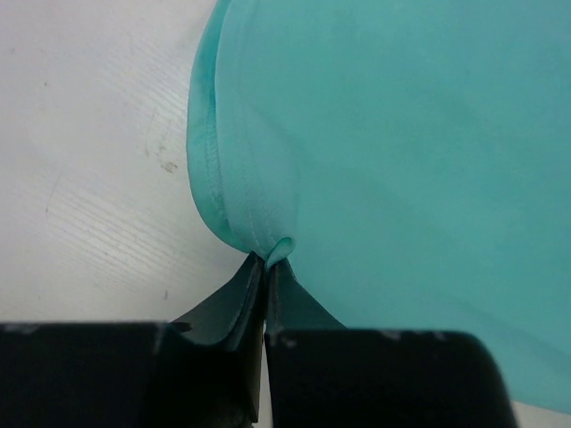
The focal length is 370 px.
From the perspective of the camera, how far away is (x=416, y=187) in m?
0.24

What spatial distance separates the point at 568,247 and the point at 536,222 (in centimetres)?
3.4

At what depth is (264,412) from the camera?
0.07 meters

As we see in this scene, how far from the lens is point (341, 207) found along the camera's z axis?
236 mm

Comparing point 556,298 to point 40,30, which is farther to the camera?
point 556,298

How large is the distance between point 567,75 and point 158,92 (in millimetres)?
272

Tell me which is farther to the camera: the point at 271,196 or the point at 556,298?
the point at 556,298

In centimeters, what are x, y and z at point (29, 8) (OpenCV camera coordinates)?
(-14.7, -11.8, 20.8)

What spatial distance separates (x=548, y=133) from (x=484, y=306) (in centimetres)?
12.9

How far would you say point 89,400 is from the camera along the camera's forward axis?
0.03 m

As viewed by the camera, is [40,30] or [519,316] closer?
[40,30]

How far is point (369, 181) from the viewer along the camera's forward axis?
0.24 metres

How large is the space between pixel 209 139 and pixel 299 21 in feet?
0.30

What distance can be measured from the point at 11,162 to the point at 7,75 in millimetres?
50

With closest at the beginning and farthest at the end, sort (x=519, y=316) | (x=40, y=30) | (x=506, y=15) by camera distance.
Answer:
(x=40, y=30)
(x=506, y=15)
(x=519, y=316)

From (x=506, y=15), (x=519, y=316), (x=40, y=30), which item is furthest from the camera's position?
(x=519, y=316)

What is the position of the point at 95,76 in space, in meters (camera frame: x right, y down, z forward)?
(-0.113, -0.081, 0.215)

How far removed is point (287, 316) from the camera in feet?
0.27

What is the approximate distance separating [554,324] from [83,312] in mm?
330

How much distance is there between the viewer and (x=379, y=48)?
0.23m

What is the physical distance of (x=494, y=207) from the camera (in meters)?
0.26

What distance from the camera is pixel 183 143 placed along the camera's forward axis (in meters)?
0.23

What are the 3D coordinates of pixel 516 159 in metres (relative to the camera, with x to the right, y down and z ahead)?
(0.160, -0.037, 0.253)
